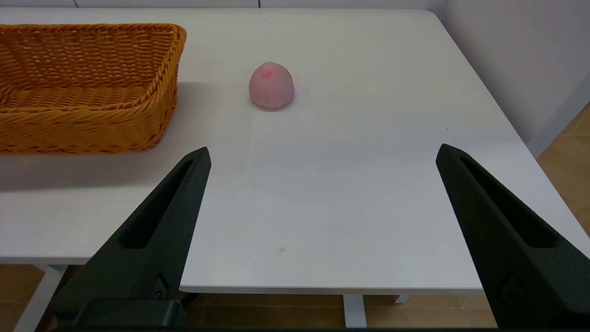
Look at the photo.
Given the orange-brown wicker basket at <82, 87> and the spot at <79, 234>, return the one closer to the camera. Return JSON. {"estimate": "spot at <79, 234>"}
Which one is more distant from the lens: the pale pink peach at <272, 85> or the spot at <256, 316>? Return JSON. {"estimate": "spot at <256, 316>"}
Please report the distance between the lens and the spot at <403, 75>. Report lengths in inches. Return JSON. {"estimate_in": 18.0}
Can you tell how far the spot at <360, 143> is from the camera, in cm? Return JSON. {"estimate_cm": 35.9}
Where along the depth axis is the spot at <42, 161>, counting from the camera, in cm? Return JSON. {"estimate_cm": 35.5}
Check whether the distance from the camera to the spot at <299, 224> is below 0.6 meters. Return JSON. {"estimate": true}
